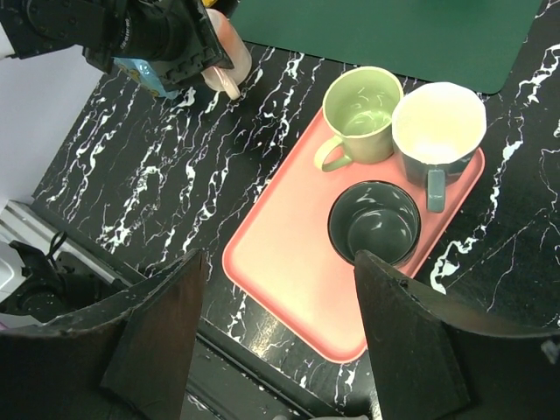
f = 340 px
From where the camera sits, does the green mug at (363, 105) lie nearer than the white mug at (437, 122)? Format: JSON -> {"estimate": false}
What distance separates the dark grey mug at (375, 223) from the camera (inches)? Format: JSON -> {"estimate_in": 16.1}
Distance from camera: which is greater, pixel (249, 28) or the pink tray at (280, 254)? Format: JSON -> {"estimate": "pixel (249, 28)"}
